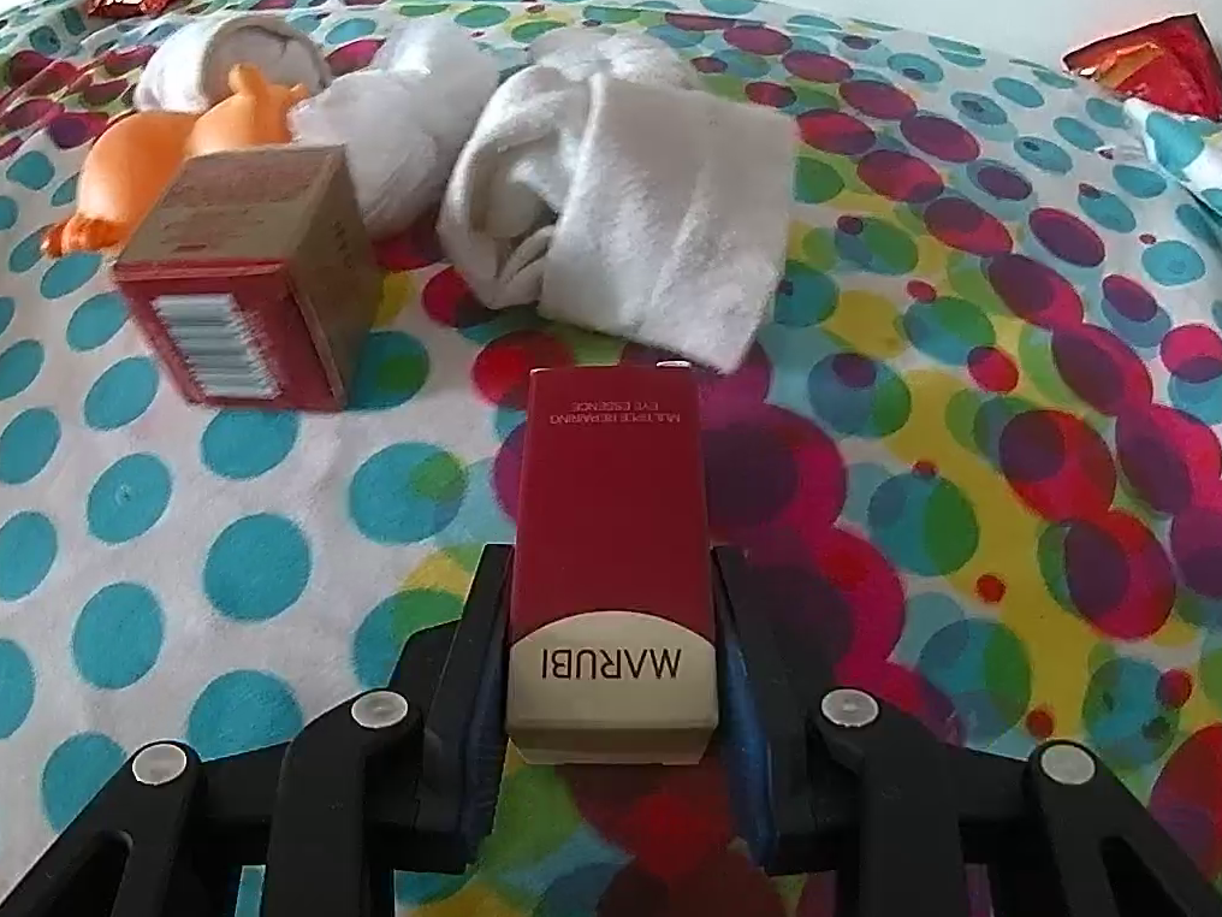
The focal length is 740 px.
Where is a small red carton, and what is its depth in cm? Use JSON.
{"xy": [615, 668], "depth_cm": 9.3}
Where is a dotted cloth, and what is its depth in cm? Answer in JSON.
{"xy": [1077, 439], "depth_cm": 15.1}
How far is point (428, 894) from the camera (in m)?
0.096
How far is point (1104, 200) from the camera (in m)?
0.213
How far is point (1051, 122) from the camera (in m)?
0.246
